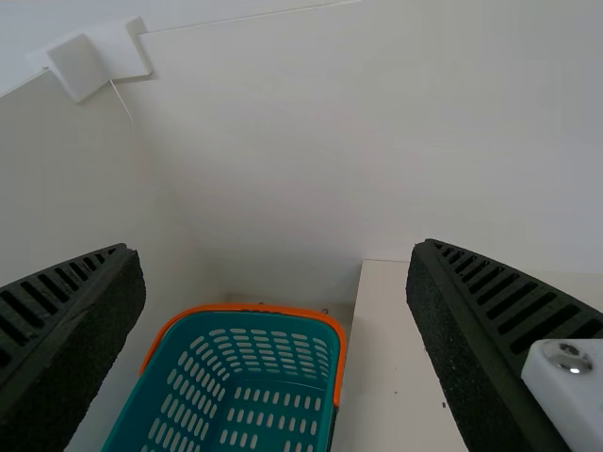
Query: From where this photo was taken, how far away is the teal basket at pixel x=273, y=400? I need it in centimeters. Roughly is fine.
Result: It's about 66 cm away.
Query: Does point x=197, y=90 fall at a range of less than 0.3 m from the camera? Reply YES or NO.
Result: NO
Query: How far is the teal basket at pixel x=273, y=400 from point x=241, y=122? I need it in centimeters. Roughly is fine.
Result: Just about 49 cm.
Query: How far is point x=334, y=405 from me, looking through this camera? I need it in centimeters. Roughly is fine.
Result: Maybe 43 cm.
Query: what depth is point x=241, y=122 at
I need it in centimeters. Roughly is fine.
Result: The depth is 52 cm.
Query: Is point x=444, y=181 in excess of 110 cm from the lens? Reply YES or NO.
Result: NO
